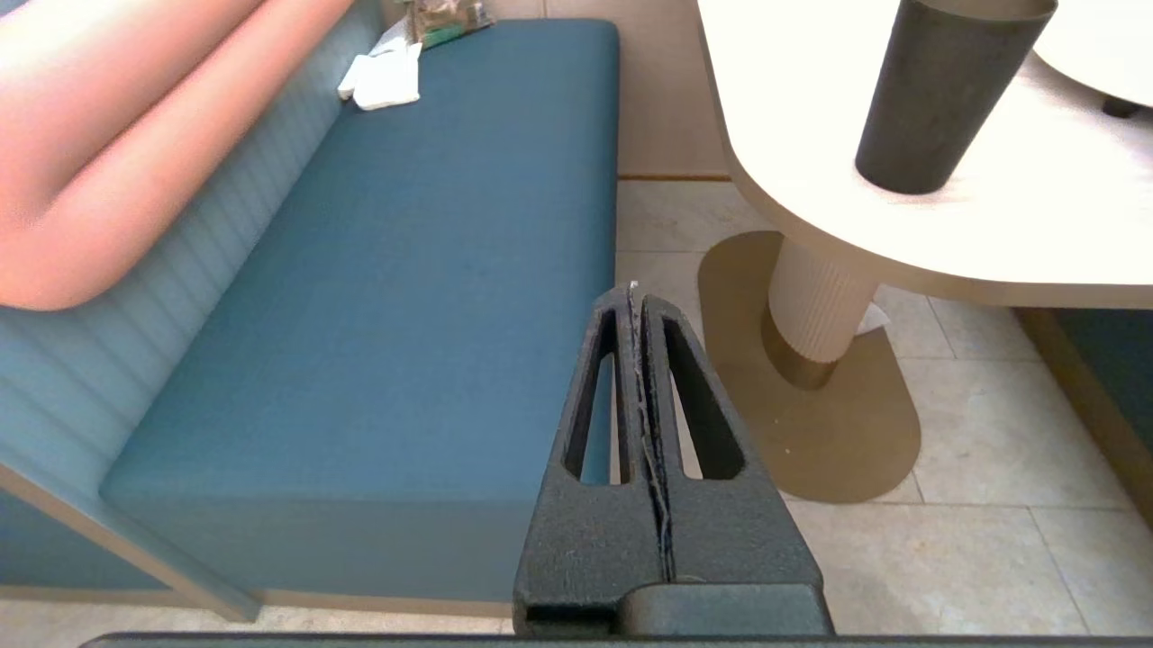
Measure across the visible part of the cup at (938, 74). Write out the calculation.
Physical size ≈ 7.1 cm
Opposite edges: (888, 43), (991, 108)
Size in the image = sqrt((991 - 888)^2 + (108 - 43)^2) = 122 px
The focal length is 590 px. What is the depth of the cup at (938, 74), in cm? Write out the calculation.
Depth = focal length * physical size / size in the image = 590 * 7.1 / 122 = 34.3 cm
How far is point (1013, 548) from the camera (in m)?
1.047
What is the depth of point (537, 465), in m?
0.596
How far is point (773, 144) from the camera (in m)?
0.435
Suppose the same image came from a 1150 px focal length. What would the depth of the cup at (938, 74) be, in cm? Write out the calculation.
Depth = focal length * physical size / size in the image = 1150 * 7.1 / 122 = 66.9 cm
